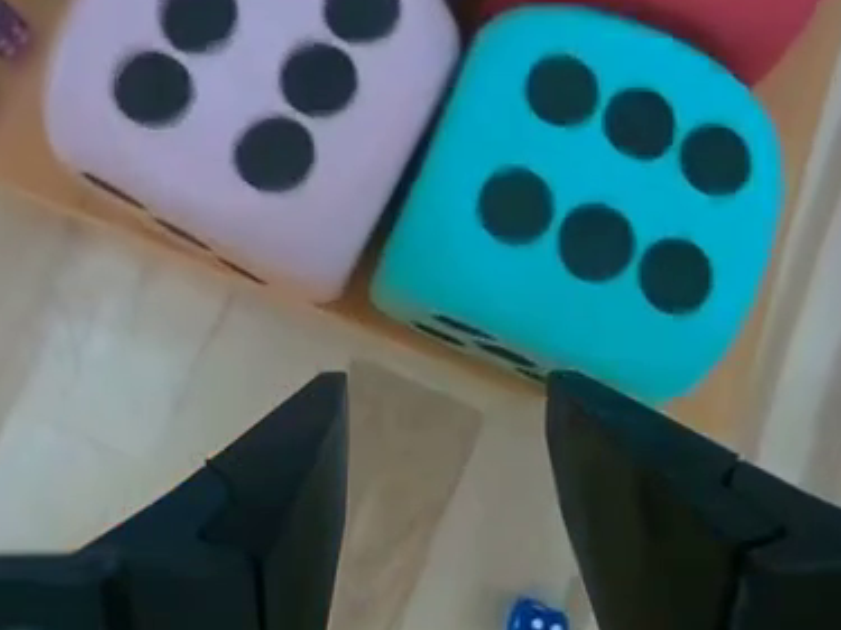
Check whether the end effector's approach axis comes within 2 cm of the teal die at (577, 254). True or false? false
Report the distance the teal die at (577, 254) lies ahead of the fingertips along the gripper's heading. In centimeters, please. 5
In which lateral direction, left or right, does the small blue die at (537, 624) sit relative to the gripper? right
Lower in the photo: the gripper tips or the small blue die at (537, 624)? the small blue die at (537, 624)
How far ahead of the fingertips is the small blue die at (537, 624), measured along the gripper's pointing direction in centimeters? 7
